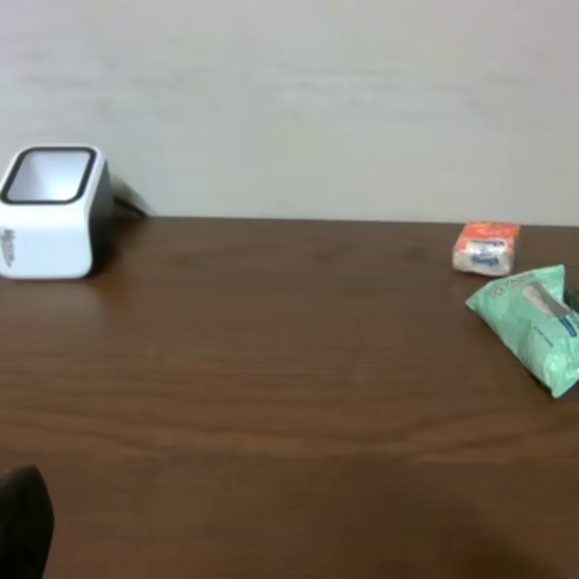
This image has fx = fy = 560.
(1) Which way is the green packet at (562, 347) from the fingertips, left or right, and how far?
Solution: 15.8 centimeters right
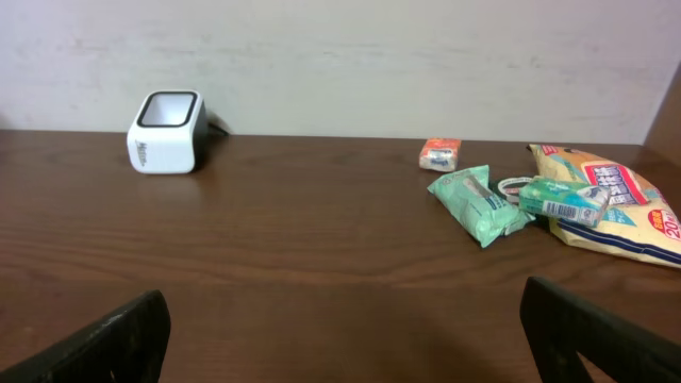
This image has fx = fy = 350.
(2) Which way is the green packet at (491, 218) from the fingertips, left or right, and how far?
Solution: 16.1 centimeters right
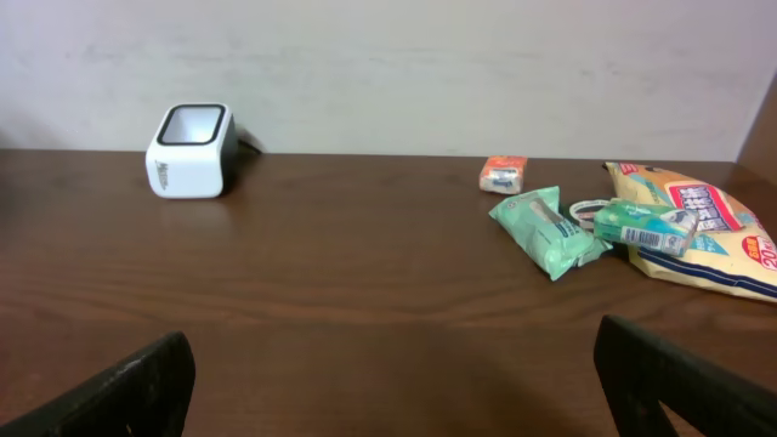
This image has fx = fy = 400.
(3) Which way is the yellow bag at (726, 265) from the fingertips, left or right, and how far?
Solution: 30.0 centimeters right
